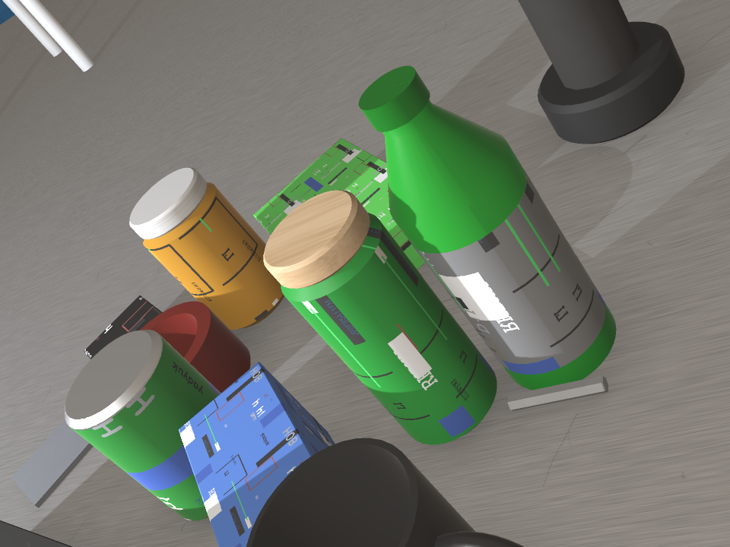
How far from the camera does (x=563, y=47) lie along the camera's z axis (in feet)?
1.876

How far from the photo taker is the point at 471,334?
53.5cm

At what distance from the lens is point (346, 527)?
39.2 cm

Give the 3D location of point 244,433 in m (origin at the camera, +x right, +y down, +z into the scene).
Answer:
(-0.064, 0.086, 0.467)

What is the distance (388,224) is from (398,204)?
188mm

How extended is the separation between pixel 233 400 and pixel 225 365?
0.134 meters

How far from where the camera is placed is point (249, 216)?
0.835m

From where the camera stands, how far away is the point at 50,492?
2.239 feet

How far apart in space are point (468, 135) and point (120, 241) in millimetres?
665

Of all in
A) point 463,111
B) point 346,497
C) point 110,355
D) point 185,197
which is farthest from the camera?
point 463,111

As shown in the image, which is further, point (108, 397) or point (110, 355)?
point (110, 355)

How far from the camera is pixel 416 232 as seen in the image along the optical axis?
16.14 inches

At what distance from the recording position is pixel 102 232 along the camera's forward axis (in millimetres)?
1033

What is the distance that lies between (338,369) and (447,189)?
0.225 meters

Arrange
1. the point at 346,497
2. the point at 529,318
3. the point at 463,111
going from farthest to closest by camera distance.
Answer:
the point at 463,111 > the point at 529,318 > the point at 346,497

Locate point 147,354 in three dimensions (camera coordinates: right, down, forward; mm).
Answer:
(-127, 47, 509)

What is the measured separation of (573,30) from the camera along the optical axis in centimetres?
56.0

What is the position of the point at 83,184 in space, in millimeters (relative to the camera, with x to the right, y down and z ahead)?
(-391, -123, 1212)

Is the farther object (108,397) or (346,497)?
(108,397)

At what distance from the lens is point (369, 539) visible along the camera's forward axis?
400mm

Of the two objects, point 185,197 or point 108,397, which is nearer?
point 108,397

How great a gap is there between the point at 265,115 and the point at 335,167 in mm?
322

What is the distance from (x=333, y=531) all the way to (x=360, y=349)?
9.0cm
